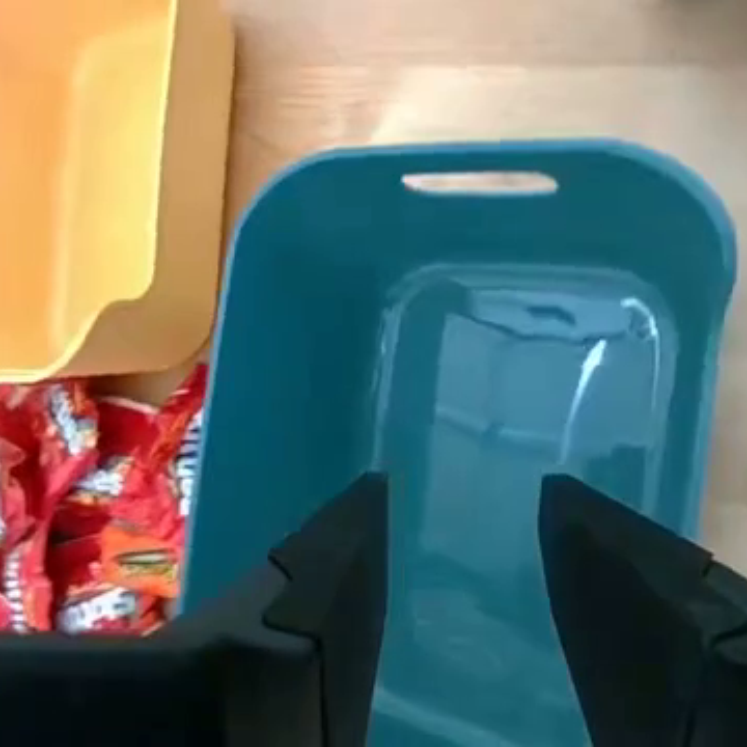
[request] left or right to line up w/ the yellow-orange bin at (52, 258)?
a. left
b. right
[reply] a. left
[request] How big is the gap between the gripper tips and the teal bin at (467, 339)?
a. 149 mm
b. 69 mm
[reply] a. 149 mm
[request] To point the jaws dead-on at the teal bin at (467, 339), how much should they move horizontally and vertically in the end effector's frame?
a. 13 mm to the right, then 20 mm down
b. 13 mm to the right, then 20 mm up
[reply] a. 13 mm to the right, then 20 mm down
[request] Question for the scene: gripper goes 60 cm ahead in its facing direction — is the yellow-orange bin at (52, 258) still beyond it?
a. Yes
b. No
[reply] b. No
